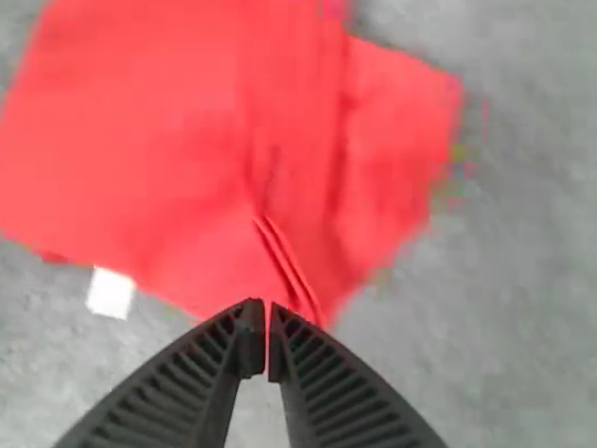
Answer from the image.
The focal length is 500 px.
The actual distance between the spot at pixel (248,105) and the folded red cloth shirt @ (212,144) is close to 23 mm.
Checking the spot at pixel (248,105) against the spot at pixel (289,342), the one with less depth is the spot at pixel (289,342).
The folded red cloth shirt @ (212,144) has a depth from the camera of 213 mm.
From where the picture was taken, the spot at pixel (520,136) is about 234 mm away.
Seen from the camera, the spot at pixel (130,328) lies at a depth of 234 mm.
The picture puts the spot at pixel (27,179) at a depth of 212 mm.
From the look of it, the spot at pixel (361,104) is 217 mm from the camera.
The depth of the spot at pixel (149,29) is 211 mm.
